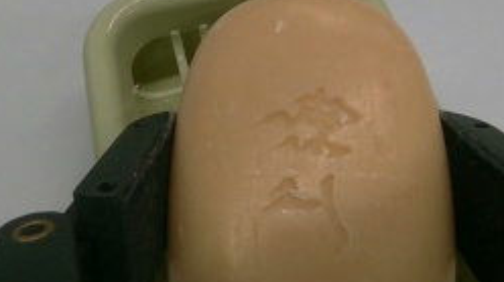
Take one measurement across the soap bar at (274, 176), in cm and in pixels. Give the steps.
True span ≈ 5.1 cm
Opposite edges: (171, 176), (448, 176)
Apparent span = 448 − 171 = 277 px
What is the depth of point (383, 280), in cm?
6.9
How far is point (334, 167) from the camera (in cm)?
7.3
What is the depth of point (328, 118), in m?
0.076
